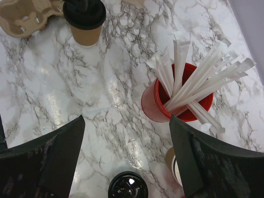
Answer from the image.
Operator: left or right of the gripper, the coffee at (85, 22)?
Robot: Left
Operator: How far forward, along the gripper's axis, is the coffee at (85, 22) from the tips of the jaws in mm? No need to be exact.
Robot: Approx. 256 mm
